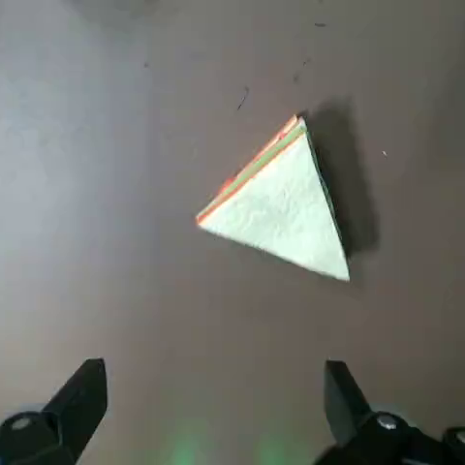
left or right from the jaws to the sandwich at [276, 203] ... right
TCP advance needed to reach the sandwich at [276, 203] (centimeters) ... 16
